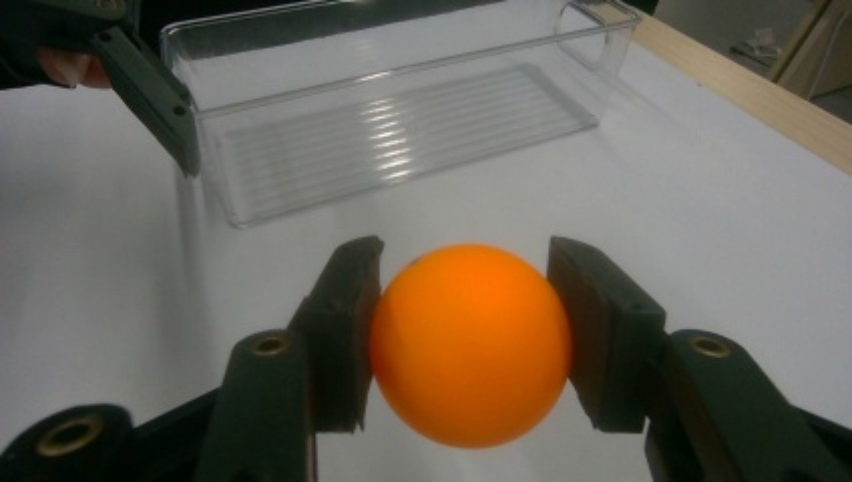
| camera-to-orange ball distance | 6.2 cm. |
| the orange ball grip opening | 3.4 cm. |
